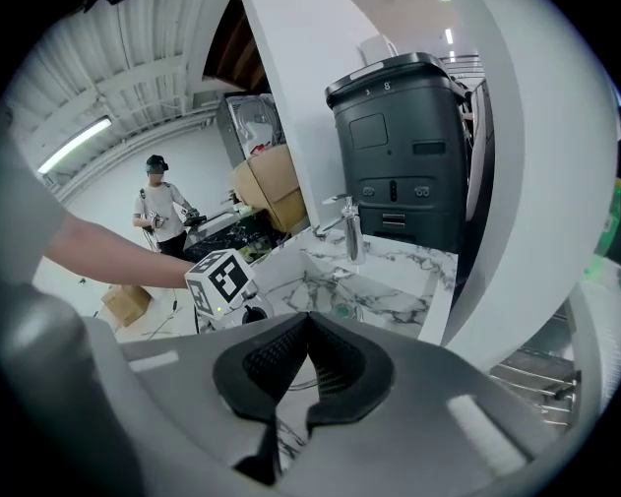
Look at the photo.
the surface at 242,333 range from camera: 7.3cm.
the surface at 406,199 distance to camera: 51.7cm.
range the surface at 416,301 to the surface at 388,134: 56.1cm.
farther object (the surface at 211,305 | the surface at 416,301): The surface at 416,301.
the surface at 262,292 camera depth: 44.4cm.
